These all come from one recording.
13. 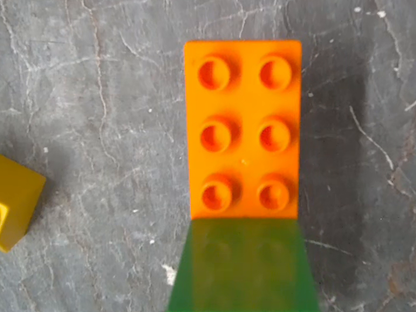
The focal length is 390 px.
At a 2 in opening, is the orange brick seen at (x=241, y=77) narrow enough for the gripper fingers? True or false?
true
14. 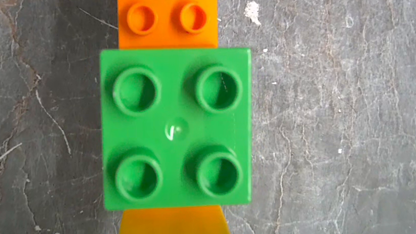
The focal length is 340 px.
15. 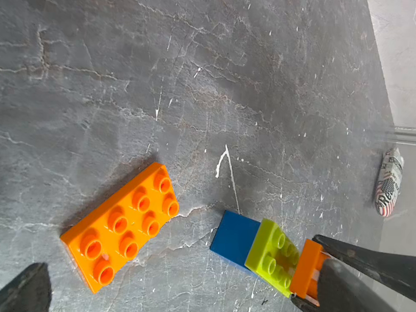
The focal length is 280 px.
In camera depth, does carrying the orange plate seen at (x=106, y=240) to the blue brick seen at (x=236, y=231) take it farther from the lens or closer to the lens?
farther
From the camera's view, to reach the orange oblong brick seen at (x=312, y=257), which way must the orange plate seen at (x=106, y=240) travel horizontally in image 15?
right
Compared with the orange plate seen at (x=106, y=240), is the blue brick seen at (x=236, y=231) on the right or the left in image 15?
right
